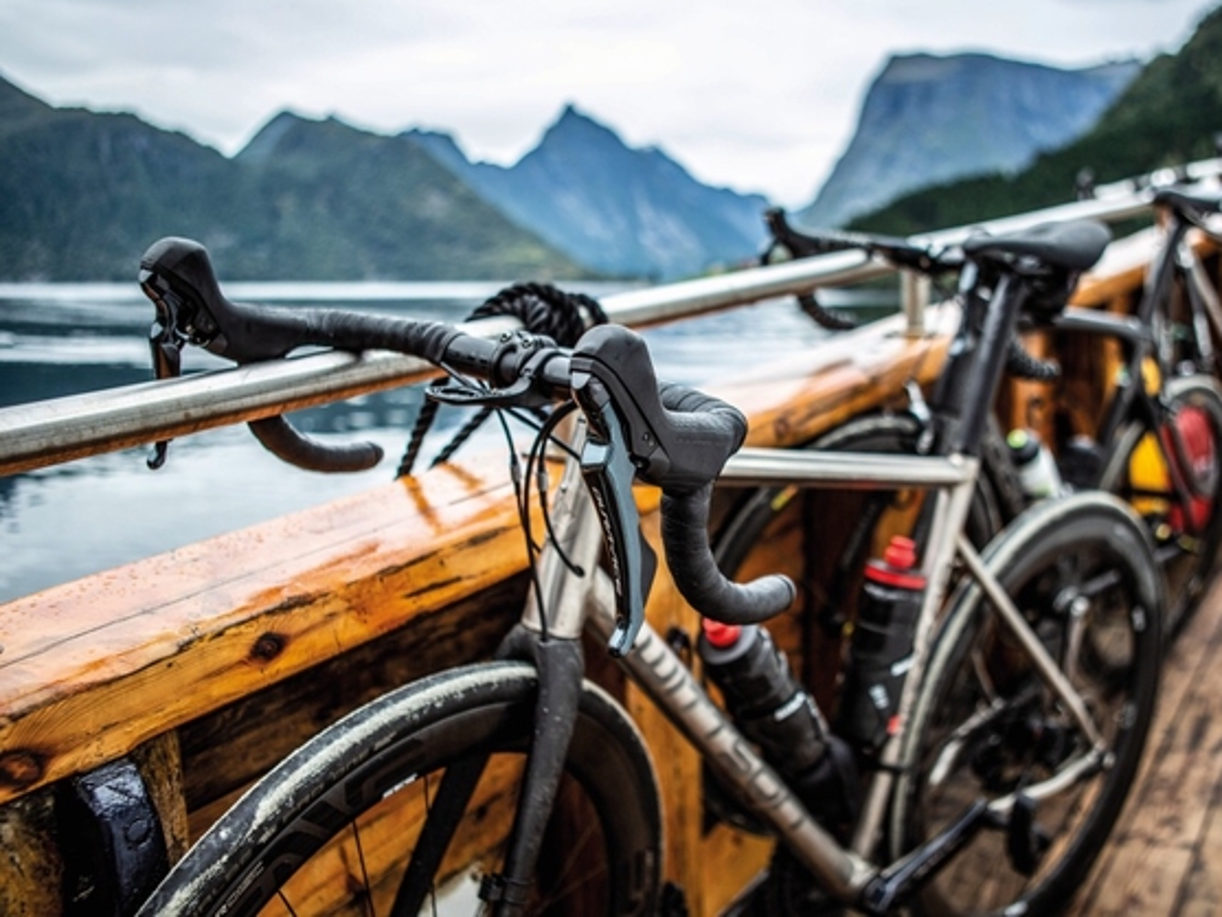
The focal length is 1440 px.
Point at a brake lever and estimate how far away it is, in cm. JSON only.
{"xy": [615, 512], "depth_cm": 95.9}
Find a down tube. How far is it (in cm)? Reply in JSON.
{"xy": [731, 751], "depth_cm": 146.1}
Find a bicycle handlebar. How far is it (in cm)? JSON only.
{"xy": [525, 378], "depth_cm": 99.1}
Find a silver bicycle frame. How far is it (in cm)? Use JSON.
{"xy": [711, 722], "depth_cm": 142.4}
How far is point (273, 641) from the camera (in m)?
1.131
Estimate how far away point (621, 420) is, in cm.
94.8
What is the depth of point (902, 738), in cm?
167.5
